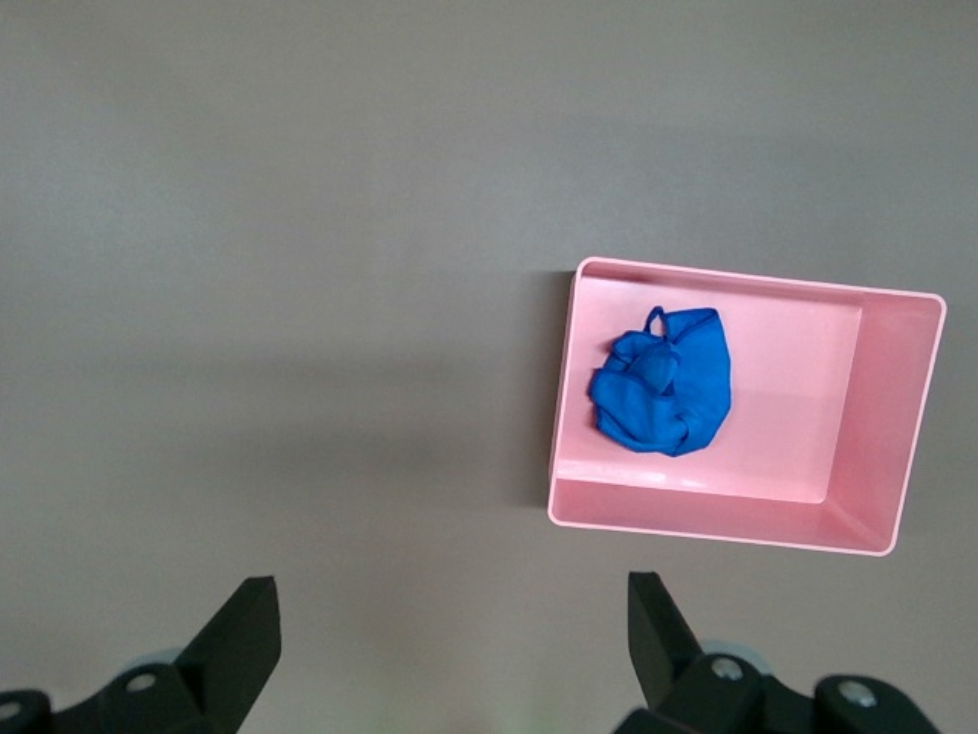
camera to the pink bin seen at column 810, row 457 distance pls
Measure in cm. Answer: 63.2 cm
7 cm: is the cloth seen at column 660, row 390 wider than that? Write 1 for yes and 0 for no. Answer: 1
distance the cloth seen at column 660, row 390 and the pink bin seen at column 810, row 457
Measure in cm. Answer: 20.2 cm
